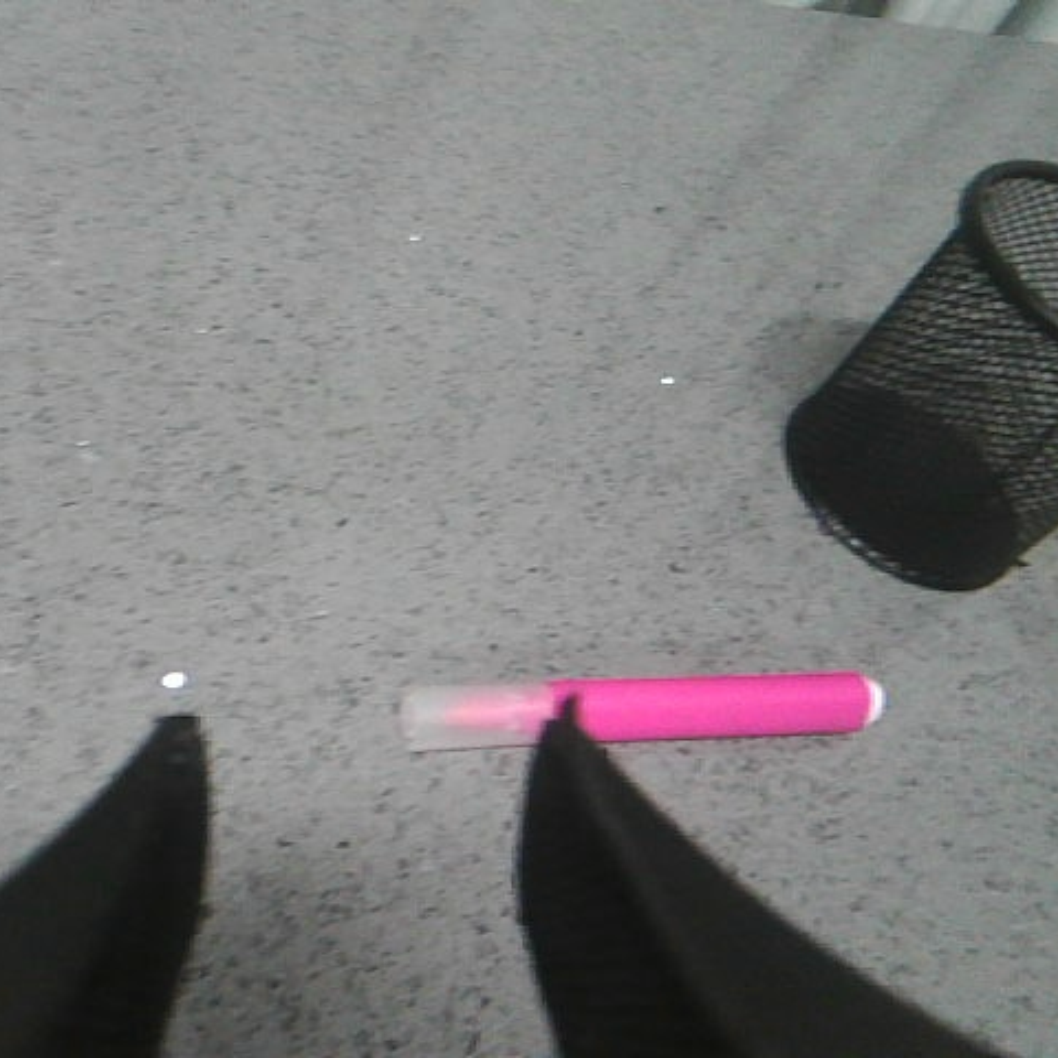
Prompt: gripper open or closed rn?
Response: Open

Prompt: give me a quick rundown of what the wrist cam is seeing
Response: A grey speckled surface with a bright pink marker with a clear cap lying on it, near the gripper fingers. A black mesh holder stands at the right, partly cut off by the frame edge. Two dark gripper fingers come in from the bottom.

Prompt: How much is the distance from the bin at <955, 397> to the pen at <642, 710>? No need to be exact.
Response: About 12 cm.

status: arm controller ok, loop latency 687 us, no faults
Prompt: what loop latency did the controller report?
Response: 687 us

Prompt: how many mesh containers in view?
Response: One

